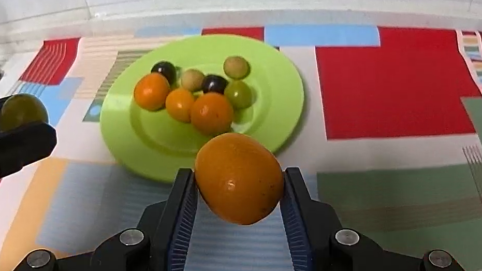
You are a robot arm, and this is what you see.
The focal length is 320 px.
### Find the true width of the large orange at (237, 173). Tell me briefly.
My estimate is 0.033 m.

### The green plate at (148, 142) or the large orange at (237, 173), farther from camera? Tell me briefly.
I think the green plate.

